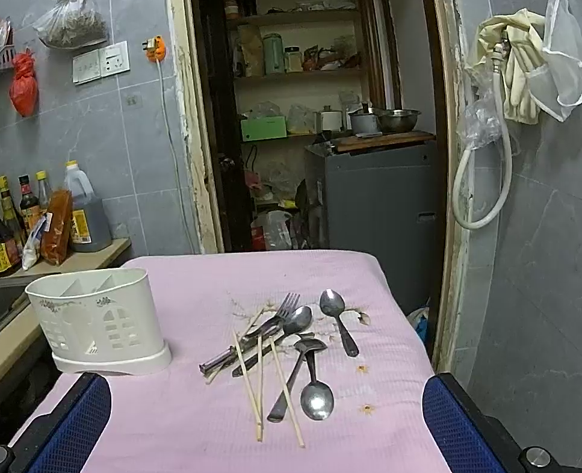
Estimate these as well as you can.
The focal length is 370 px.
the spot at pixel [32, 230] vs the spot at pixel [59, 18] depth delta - 0.146 m
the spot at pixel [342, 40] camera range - 2.029 m
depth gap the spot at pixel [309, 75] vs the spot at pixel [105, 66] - 1.277 m
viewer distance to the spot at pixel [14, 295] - 0.721 m
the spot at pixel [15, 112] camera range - 0.843 m
